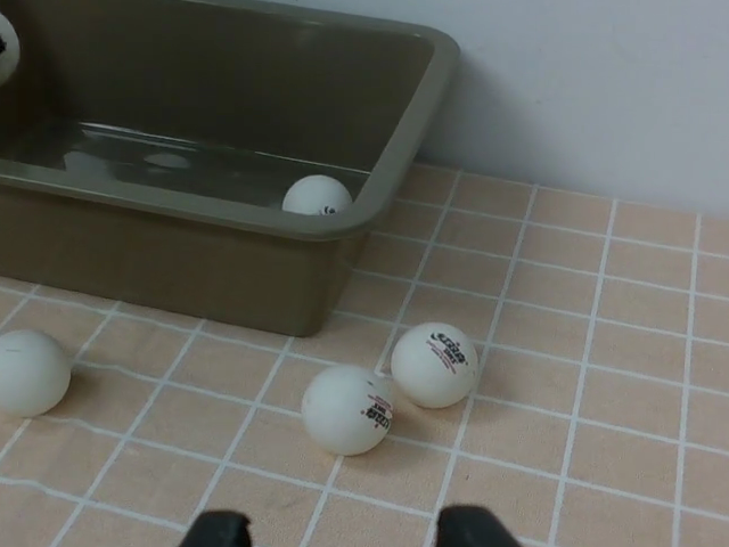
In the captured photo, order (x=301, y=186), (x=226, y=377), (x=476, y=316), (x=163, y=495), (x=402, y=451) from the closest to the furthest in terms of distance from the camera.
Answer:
(x=163, y=495) < (x=402, y=451) < (x=226, y=377) < (x=476, y=316) < (x=301, y=186)

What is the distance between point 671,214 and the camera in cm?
63.4

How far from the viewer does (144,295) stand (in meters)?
0.532

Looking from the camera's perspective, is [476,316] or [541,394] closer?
[541,394]

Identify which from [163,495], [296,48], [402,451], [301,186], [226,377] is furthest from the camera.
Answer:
[296,48]

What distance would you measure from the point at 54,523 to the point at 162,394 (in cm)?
8.7

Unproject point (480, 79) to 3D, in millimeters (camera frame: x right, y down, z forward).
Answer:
(70, -118, 638)

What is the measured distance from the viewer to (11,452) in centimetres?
45.4

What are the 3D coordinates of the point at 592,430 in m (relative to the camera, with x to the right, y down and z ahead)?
(0.106, 0.073, 0.482)

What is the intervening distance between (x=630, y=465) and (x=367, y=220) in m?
0.160

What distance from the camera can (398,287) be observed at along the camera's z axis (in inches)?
22.25

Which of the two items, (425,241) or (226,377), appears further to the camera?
(425,241)

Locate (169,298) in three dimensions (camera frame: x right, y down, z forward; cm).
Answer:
(-10.1, 1.3, 52.8)

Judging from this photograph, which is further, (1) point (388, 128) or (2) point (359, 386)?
(1) point (388, 128)

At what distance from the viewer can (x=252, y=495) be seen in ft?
1.442

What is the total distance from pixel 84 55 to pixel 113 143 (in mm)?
58

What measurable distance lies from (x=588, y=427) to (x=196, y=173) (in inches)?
11.95

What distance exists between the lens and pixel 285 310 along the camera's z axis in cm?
51.0

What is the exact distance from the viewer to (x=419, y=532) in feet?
1.402

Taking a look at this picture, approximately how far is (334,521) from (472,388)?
9.4 centimetres

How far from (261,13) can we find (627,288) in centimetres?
26.9

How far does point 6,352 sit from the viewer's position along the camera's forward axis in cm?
45.7

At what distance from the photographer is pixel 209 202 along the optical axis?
46.7 cm
